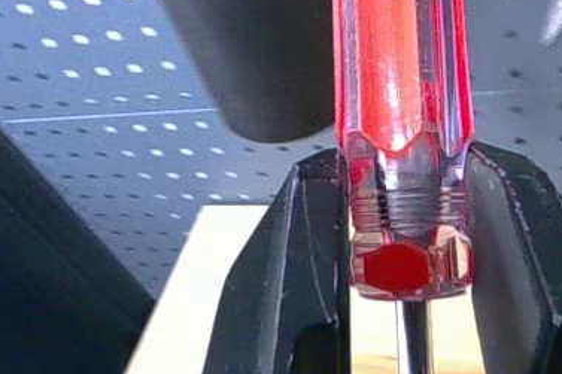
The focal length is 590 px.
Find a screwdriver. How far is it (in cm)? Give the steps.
Location: (404, 105)
Opposite edges: (335, 124), (471, 120)
Size in pixels = sqrt((471 - 335)**2 + (124 - 120)**2) = 136 px
True size ~ 2.4 cm
Distance = focal length * true size / size in pixels = 590 * 2.4 / 136 = 10.4 cm
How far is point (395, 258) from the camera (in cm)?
9.3
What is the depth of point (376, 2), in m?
0.102
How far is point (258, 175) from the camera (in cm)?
39.3
